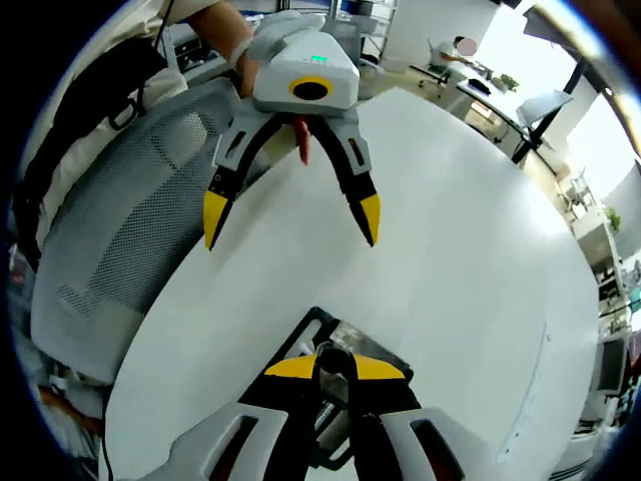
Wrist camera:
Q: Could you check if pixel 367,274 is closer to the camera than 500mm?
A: yes
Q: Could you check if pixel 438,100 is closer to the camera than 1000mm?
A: no
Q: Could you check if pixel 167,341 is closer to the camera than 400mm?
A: yes
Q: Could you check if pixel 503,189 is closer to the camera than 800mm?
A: yes
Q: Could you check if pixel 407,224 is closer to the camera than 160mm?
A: no
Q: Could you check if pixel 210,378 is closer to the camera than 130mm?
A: no
